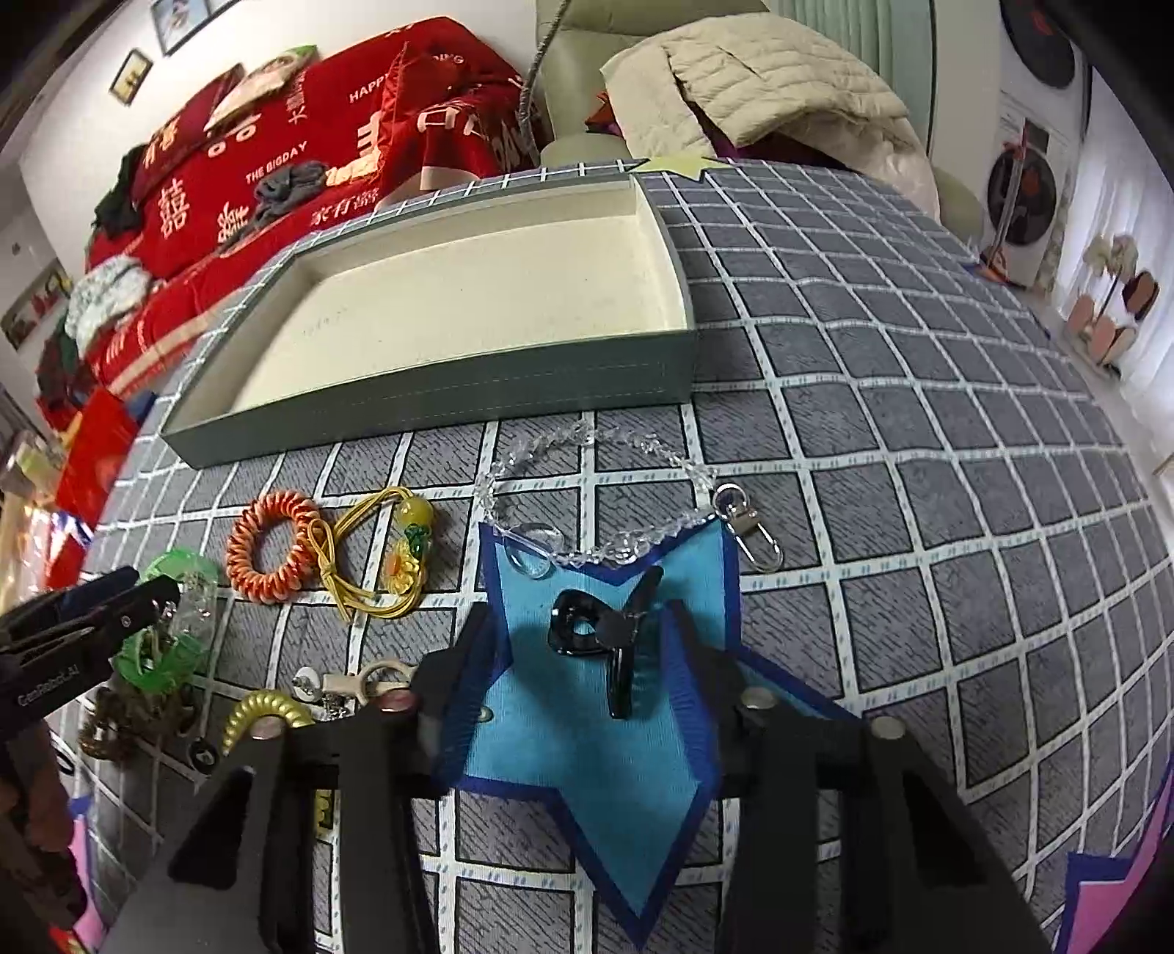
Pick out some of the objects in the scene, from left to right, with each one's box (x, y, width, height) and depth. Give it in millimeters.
shallow green box: [162, 175, 535, 293], 228 mm
yellow coil hair tie: [221, 689, 92, 67], 121 mm
orange coil hair tie: [225, 490, 94, 114], 149 mm
metal keychain: [292, 658, 123, 49], 124 mm
yellow coil hair tie: [308, 487, 126, 137], 142 mm
blue star mat: [445, 521, 400, 425], 102 mm
clear bead strap: [474, 419, 241, 148], 143 mm
black hair clip: [548, 565, 115, 154], 123 mm
yellow star: [631, 153, 98, 29], 350 mm
metal keychain: [711, 482, 73, 91], 146 mm

